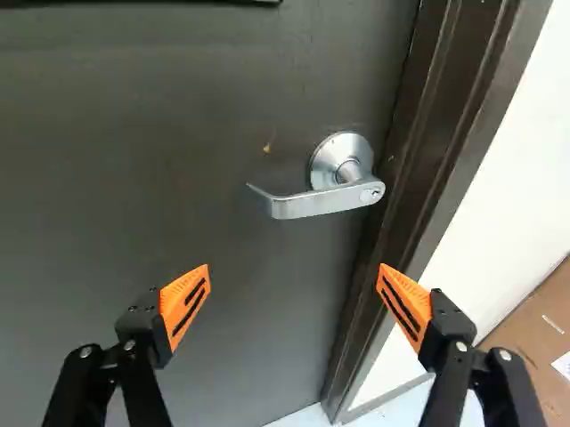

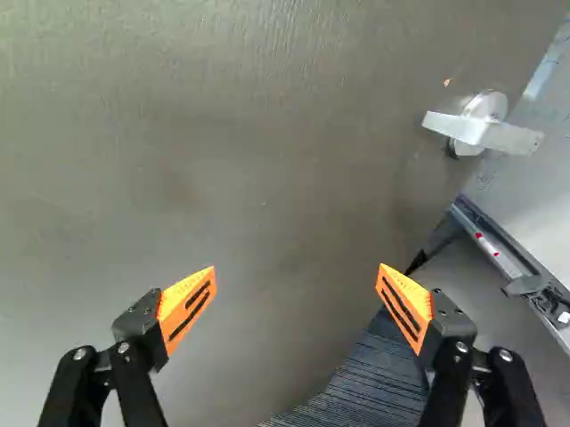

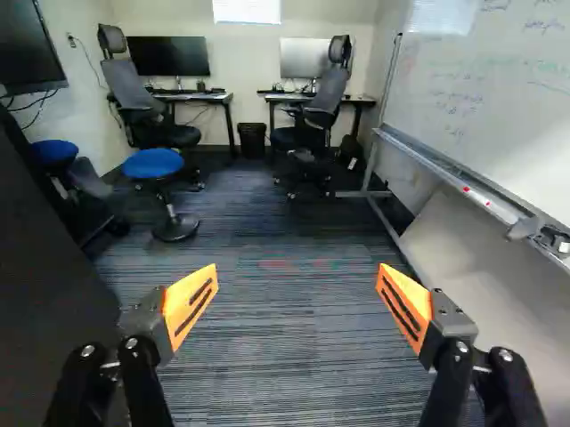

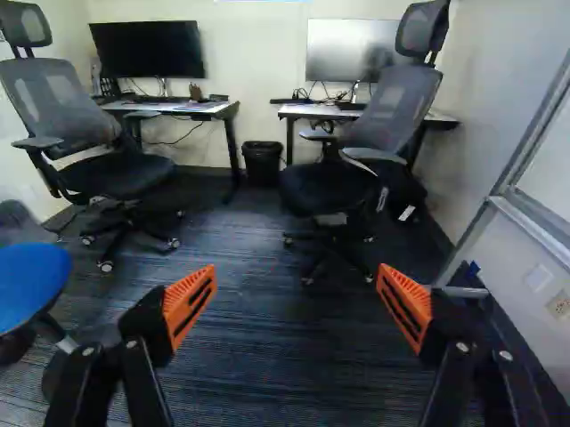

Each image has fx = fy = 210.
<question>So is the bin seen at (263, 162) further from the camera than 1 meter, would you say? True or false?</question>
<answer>true</answer>
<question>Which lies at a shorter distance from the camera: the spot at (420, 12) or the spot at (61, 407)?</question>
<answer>The nearer one is the spot at (61, 407).</answer>
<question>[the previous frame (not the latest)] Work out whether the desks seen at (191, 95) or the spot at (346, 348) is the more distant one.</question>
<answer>The desks seen at (191, 95), it's more distant.</answer>
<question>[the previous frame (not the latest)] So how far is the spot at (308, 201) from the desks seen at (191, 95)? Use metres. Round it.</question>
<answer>Somewhere around 1.73 meters.</answer>
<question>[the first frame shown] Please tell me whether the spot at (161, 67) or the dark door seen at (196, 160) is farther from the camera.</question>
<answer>The dark door seen at (196, 160) is further away.</answer>
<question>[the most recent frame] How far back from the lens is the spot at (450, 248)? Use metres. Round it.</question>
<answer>It's about 1.43 meters away.</answer>
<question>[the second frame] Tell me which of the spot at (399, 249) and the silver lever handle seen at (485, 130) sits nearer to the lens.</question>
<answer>The silver lever handle seen at (485, 130) is closer to the camera.</answer>
